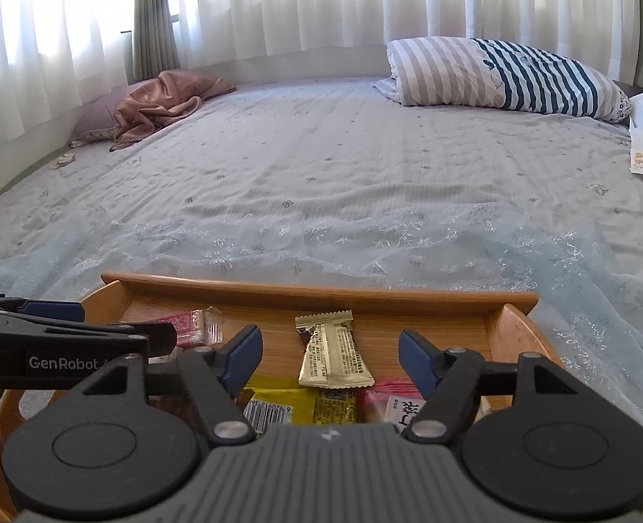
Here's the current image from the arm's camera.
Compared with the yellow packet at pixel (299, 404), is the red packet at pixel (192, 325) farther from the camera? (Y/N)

Y

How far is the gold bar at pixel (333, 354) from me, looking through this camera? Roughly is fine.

0.20 m

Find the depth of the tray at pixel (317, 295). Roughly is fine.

0.24 m

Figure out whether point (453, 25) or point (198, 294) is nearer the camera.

point (198, 294)

